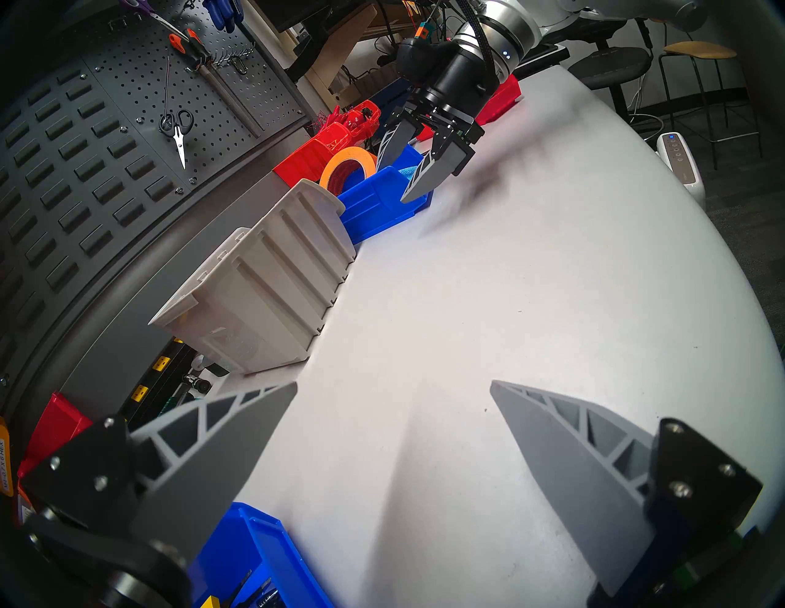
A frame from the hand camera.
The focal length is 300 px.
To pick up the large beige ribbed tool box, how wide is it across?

234 millimeters

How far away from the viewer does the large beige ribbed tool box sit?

262 millimeters

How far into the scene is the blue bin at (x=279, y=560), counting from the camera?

129 millimeters

